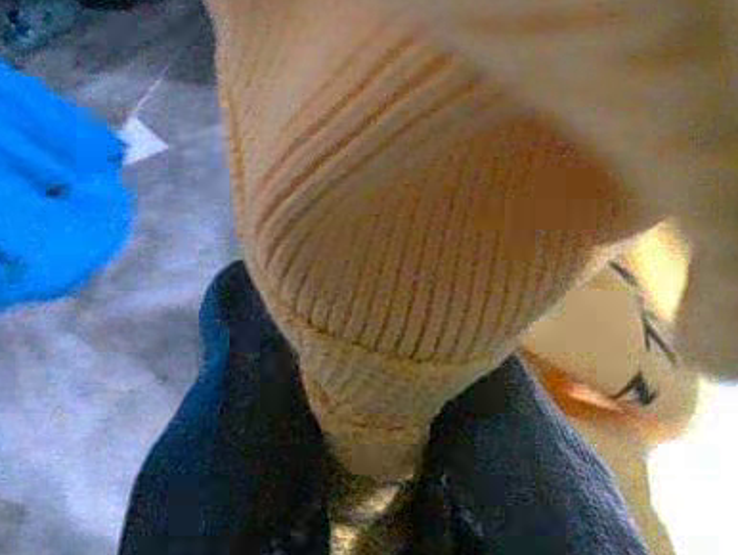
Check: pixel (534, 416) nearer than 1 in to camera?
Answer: No.
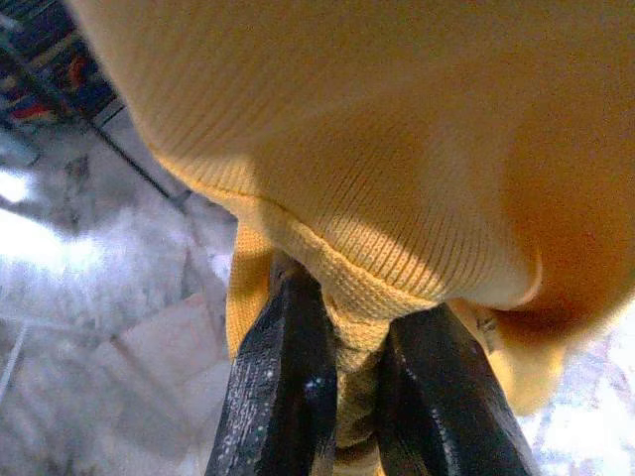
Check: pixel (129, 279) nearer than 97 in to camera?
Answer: Yes.
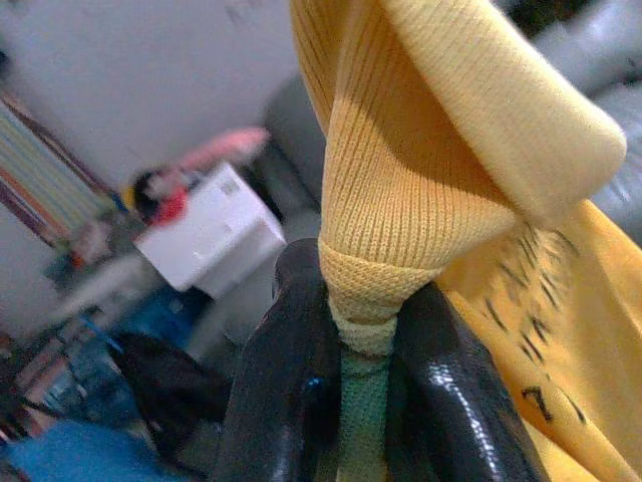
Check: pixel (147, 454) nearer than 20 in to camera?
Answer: No.
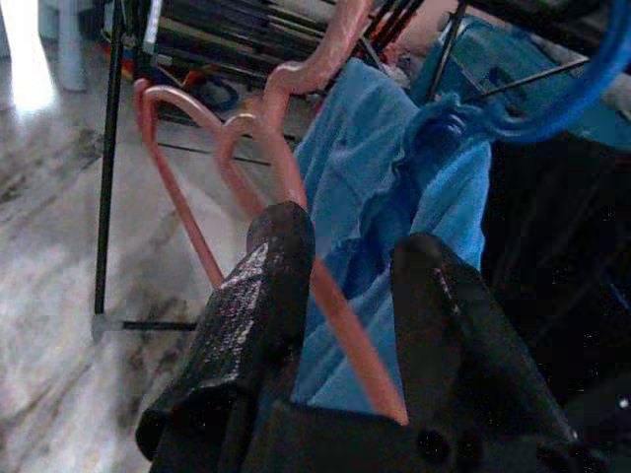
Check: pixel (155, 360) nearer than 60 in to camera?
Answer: Yes.
